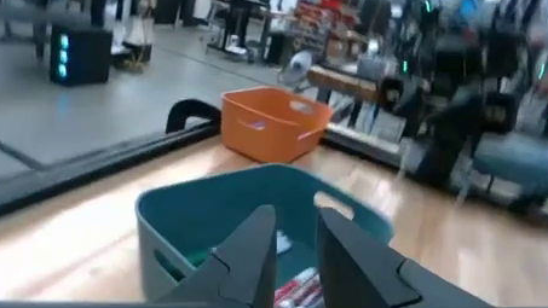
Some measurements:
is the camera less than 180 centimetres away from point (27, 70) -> No.
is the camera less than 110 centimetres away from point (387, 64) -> Yes.
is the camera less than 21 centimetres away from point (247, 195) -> No.
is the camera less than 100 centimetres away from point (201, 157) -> Yes.
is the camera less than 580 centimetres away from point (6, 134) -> Yes.
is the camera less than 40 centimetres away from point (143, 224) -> Yes.
